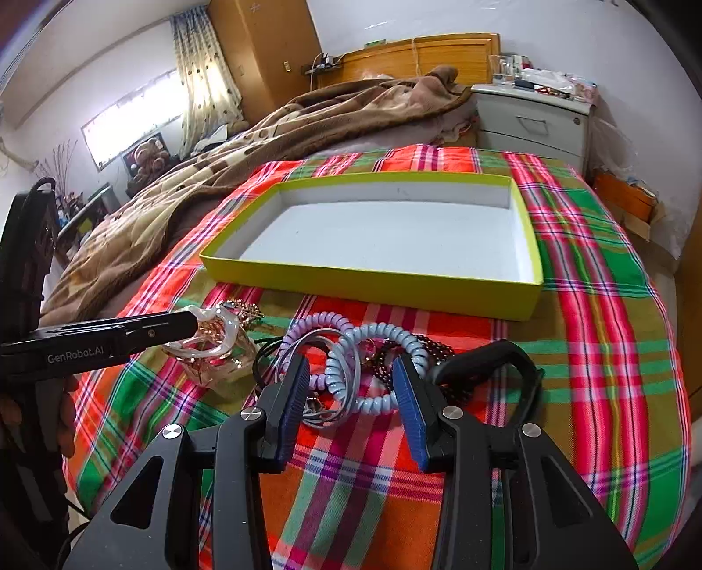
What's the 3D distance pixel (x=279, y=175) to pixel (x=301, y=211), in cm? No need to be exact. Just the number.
16

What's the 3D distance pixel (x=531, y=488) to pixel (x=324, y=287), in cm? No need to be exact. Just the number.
17

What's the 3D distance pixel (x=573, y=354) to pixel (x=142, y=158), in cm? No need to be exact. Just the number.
260

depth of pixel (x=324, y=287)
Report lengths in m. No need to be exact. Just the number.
0.19

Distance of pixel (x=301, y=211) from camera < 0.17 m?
no

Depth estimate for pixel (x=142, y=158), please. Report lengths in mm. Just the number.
1538

